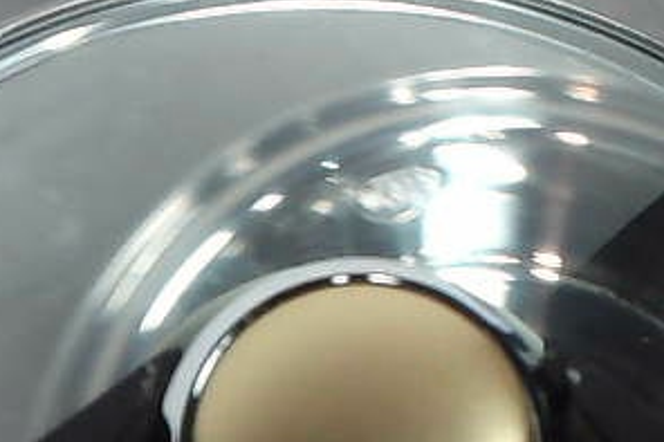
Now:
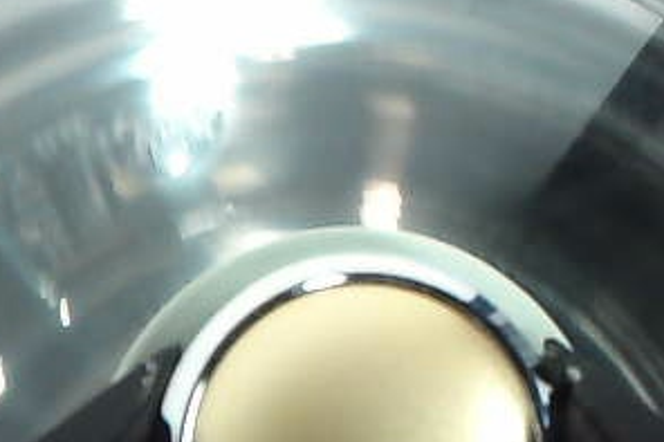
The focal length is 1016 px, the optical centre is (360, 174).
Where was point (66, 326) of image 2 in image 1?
hidden
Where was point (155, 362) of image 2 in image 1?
on the gripper
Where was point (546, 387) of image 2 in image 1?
moved
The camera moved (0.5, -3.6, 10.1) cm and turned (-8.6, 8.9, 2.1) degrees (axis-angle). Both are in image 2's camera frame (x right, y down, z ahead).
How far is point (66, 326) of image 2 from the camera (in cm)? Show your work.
In image 1: hidden, so can't triangulate
Depth ≈ 19.1 cm
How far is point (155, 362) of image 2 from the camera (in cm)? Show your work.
In image 1: it moves with the camera, so can't triangulate
Depth ≈ 12.3 cm
